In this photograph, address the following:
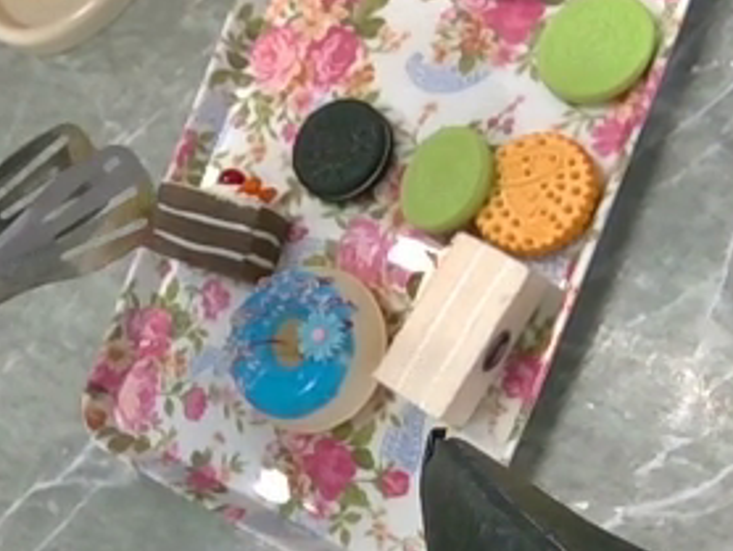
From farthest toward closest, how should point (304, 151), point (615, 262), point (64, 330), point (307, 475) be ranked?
1. point (64, 330)
2. point (304, 151)
3. point (307, 475)
4. point (615, 262)

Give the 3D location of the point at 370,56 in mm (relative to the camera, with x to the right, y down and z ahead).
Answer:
(0, -99, 480)

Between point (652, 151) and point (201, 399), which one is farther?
point (201, 399)

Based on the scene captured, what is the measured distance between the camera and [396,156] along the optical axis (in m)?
0.459

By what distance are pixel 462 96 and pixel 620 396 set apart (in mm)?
143

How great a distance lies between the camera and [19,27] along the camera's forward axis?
596mm

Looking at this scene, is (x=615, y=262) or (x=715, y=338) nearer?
(x=715, y=338)

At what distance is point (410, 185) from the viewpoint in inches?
17.25

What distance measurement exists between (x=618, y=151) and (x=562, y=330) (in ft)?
0.240

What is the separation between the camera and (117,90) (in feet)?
1.849

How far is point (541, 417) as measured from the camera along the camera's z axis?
402 millimetres

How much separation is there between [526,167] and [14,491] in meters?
0.310

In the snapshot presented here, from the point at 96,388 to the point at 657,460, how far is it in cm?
26.1

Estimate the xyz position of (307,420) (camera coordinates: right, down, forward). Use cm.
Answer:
(-2.4, 5.9, 41.9)

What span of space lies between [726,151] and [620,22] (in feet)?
0.209

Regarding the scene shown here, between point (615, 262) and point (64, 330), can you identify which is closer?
point (615, 262)

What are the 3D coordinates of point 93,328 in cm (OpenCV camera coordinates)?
(-14.2, 2.7, 52.7)

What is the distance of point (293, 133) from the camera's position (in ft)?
1.609

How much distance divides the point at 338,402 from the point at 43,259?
129mm

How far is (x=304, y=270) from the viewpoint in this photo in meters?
0.428

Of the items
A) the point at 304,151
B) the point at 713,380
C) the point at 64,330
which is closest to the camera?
the point at 713,380

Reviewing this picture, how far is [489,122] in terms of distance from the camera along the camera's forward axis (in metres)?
0.441

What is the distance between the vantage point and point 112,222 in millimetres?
400
